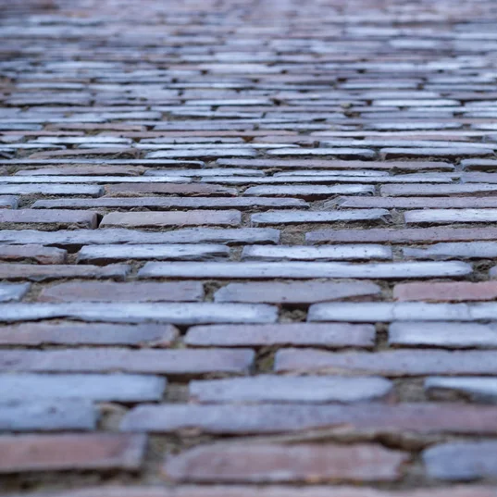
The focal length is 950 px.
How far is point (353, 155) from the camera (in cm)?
73.3
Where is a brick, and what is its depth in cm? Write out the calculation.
Location: (303, 269)
Opposite edges: (139, 272), (469, 269)
Apparent span = sqrt((469 - 139)^2 + (272 - 269)^2) = 330 px
Actual span: about 20.1 cm
Depth = focal length * actual span / apparent span = 950 * 20.1 / 330 = 57.9 cm
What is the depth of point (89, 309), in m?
0.544
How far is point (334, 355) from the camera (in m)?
0.509
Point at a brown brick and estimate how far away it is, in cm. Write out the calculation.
Location: (283, 463)
Opposite edges: (165, 465), (407, 459)
Apparent span = sqrt((407 - 165)^2 + (465 - 459)^2) = 242 px
Actual span: about 11.5 cm
Depth = focal length * actual span / apparent span = 950 * 11.5 / 242 = 45.1 cm
